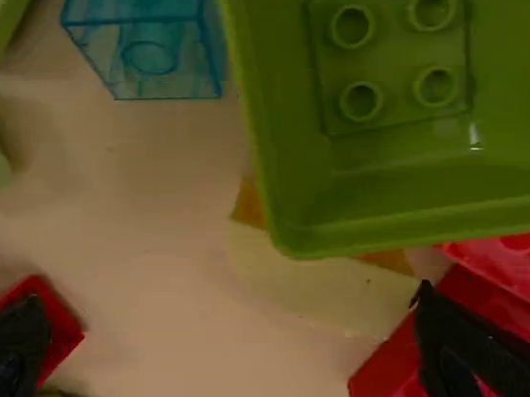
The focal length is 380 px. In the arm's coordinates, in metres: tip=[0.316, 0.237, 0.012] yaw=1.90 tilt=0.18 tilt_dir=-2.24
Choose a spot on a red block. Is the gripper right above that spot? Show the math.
Red block: pixel (387, 380)
Going straight down, the gripper lands at: (241, 246)
Offset right in the picture: about 0.049 m
Offset up in the picture: about -0.039 m
Picture right, in the arm's axes = (cos(yaw), sin(yaw)) = (cos(1.90), sin(1.90)) = (-0.323, 0.946)
Picture up, in the arm's axes = (-sin(yaw), cos(yaw)) = (-0.946, -0.323)
Move = offset right * picture right + offset up * picture up = 0.049 * (-0.323, 0.946) + (-0.039) * (-0.946, -0.323) = (0.021, 0.059) m
New position = tip + move = (0.316, 0.237) + (0.021, 0.059) = (0.337, 0.296) m
Length of the move = sqrt(0.021^2 + 0.059^2) = 0.063 m
Lined up (within 0.02 m)? 0.063 >= 0.02, so no
